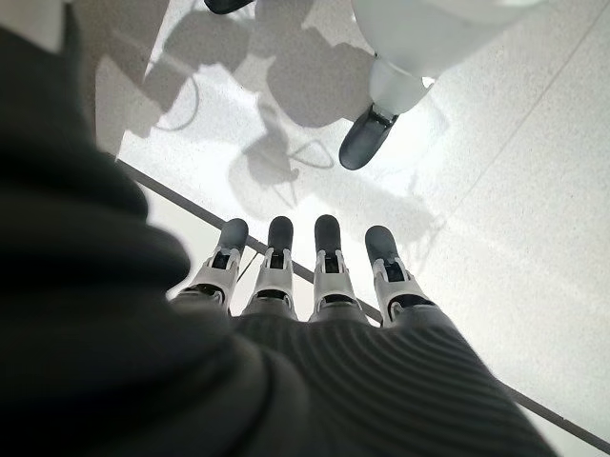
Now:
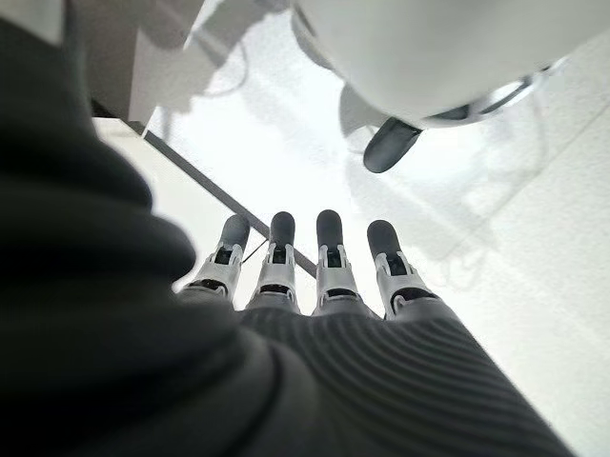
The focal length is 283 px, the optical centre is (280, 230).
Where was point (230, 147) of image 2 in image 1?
[206, 164]
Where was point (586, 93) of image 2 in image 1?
[534, 70]
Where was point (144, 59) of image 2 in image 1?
[105, 88]
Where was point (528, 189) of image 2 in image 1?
[495, 166]
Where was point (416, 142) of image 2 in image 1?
[386, 136]
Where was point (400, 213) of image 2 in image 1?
[383, 206]
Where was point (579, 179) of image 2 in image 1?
[539, 149]
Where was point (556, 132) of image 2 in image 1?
[512, 110]
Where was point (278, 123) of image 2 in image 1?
[252, 134]
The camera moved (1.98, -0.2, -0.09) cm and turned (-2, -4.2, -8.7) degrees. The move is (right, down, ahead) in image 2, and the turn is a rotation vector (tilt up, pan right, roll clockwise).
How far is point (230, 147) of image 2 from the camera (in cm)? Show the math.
Same point in image 1: (206, 164)
Lens distortion: small
Corrected for the turn = (206, 164) rotated by (2, 4.2, 8.7) degrees = (239, 146)
Parallax in x = 239 - 230 = 9 px, too small to triangulate
Estimated depth ≈ 61.5 cm
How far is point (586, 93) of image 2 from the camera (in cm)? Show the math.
Same point in image 1: (534, 70)
Lens distortion: too large to triangulate
Estimated depth ≈ 43.6 cm
